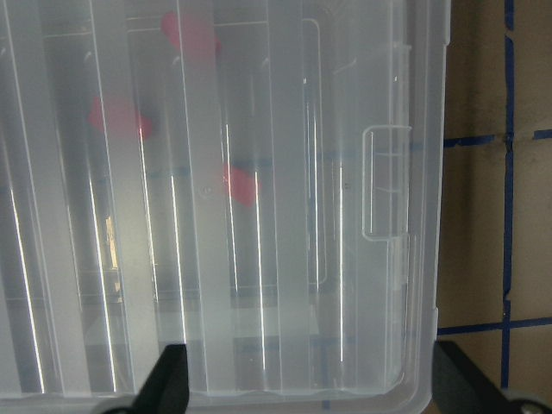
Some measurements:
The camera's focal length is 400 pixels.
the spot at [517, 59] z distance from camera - 452 mm
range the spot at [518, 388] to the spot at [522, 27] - 455 mm
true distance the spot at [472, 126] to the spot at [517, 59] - 88 mm
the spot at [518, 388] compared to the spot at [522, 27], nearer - The spot at [522, 27]
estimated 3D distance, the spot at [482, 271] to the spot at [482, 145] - 156 mm
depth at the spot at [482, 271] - 497 mm
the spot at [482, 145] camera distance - 469 mm
